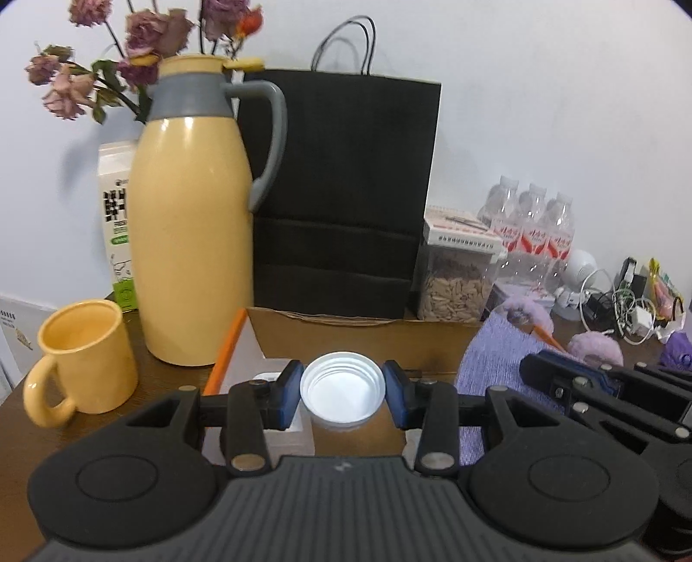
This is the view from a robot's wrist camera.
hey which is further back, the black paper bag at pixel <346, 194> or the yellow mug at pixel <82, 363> The black paper bag
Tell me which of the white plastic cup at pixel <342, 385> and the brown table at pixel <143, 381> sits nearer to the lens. The white plastic cup
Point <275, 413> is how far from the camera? 9.8 cm
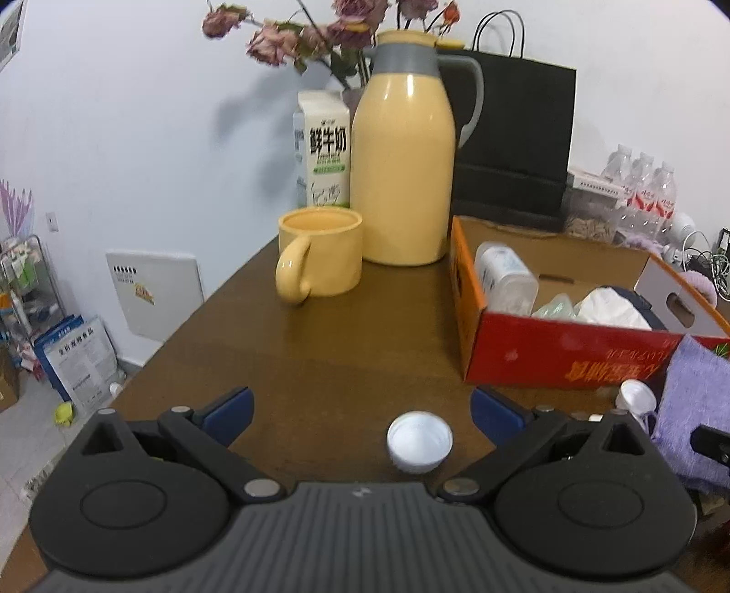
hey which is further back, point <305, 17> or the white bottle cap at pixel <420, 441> Point <305, 17>
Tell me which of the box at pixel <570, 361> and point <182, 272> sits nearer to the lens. The box at pixel <570, 361>
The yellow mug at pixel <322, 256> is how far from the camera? 35.3 cm
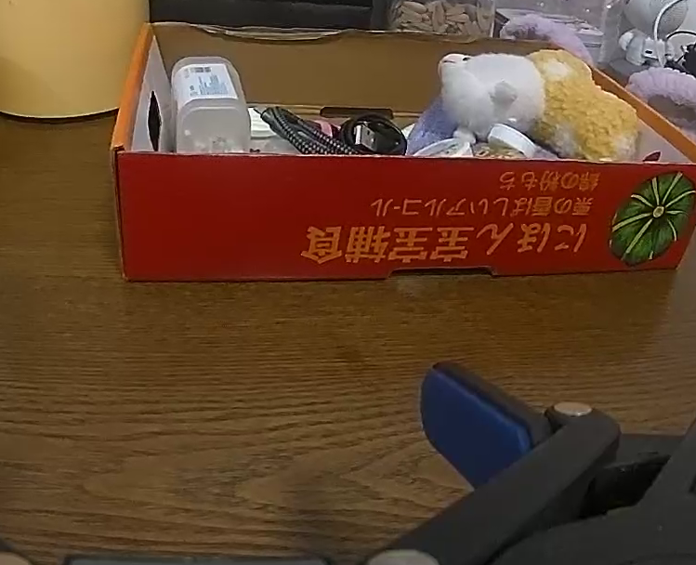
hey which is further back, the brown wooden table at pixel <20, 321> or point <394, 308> Point <394, 308>
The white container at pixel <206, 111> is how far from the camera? 36.5 cm
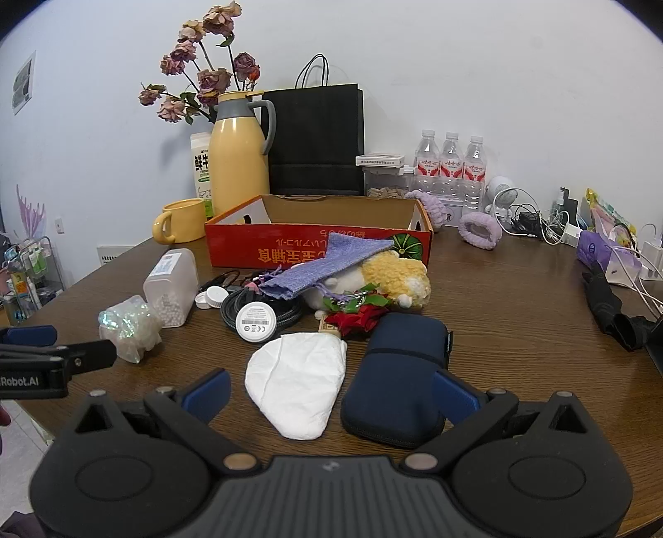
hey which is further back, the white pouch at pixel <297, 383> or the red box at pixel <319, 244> The red box
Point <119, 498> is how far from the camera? 3.6 cm
